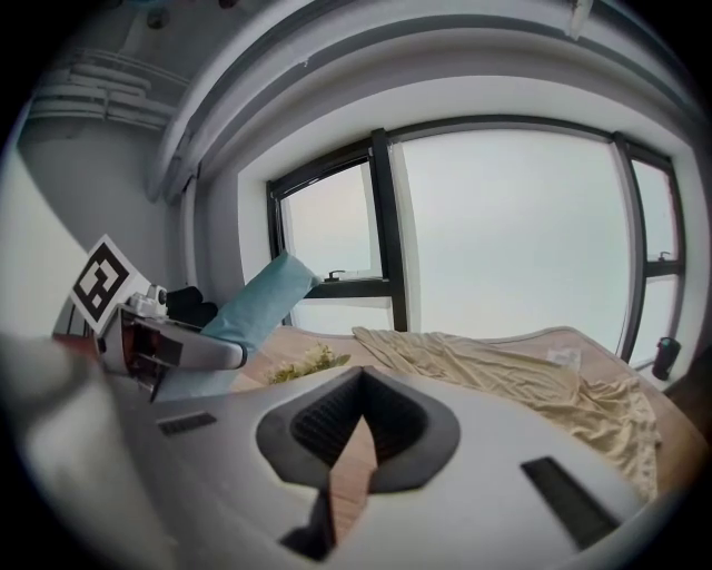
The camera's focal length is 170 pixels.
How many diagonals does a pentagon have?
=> A pentagon has five diagonals.
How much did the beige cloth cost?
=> The photo can't show what the cloth cost.
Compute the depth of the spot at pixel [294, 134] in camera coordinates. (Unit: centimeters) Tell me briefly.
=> Depth: 70.2 cm.
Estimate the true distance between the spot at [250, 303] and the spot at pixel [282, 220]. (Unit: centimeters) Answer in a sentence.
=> I'd say 126.3 cm.
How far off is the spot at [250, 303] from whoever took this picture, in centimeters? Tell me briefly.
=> Around 16.0 cm.
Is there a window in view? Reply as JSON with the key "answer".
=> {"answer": "yes"}
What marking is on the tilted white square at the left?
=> A black-and-white blocky marker pattern
